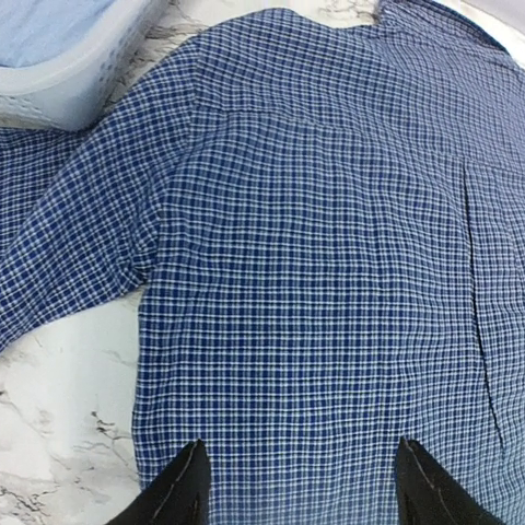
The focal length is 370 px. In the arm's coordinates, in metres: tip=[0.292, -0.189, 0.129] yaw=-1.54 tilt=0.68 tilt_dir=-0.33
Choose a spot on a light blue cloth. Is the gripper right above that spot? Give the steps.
Light blue cloth: at (23, 33)
Going straight down, the gripper lands at: (247, 401)
Offset right in the image ~ -0.171 m
Offset up in the image ~ 0.227 m
Image right, in the arm's axes = (cos(yaw), sin(yaw)) = (cos(-1.54), sin(-1.54)) = (0.031, -1.000)
Image up, in the arm's axes = (-sin(yaw), cos(yaw)) = (1.000, 0.031)
Move = offset right * image right + offset up * image up = -0.171 * (0.031, -1.000) + 0.227 * (1.000, 0.031) = (0.222, 0.178) m
Goal = tip + move = (0.292, -0.189) + (0.222, 0.178) = (0.514, -0.011) m
Distance to move = sqrt(0.222**2 + 0.178**2) = 0.285 m
Lined up (within 0.02 m)? 0.285 >= 0.02, so no
